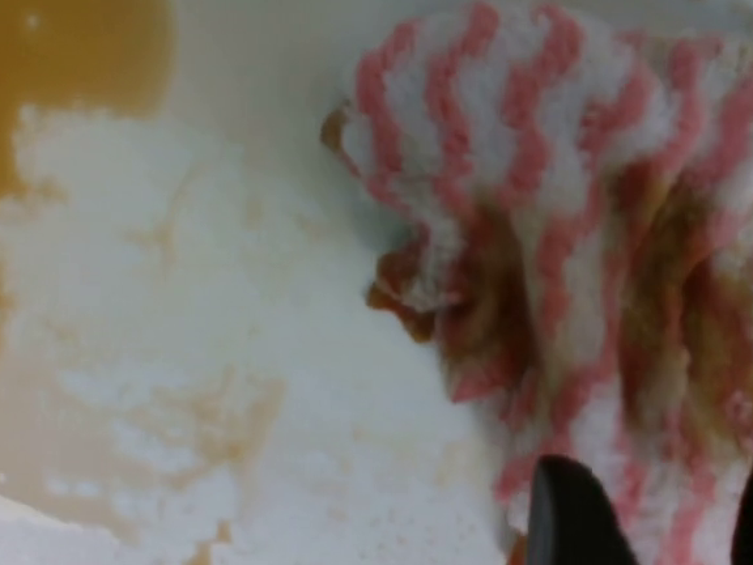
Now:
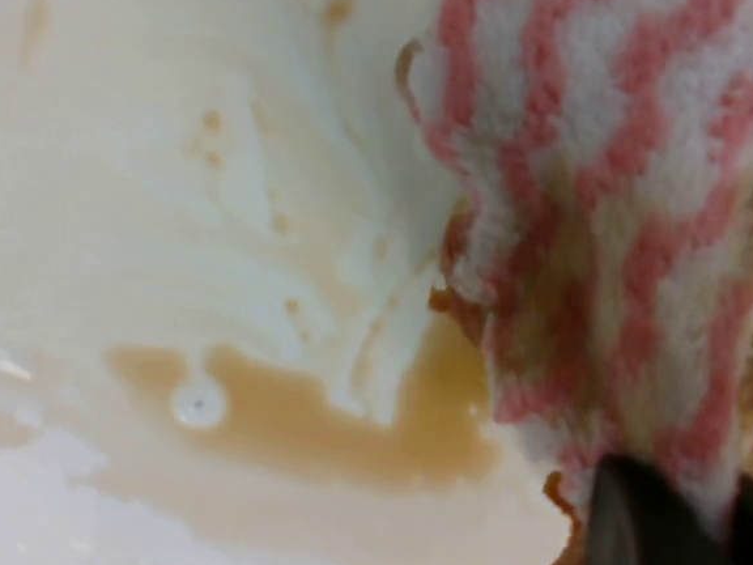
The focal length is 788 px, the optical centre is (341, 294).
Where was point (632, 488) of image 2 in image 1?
on the gripper
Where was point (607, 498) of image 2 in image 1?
on the gripper
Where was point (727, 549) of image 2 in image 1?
on the gripper
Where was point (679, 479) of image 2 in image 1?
on the gripper
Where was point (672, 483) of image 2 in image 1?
on the gripper
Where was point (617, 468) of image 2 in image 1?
on the gripper
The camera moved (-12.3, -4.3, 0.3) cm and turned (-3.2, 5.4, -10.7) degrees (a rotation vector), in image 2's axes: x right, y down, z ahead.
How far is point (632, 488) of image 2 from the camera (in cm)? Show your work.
Same point in image 1: it moves with the camera, so can't triangulate
Depth: about 10.1 cm
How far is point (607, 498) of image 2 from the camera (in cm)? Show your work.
Same point in image 1: it moves with the camera, so can't triangulate
Depth: about 10.6 cm
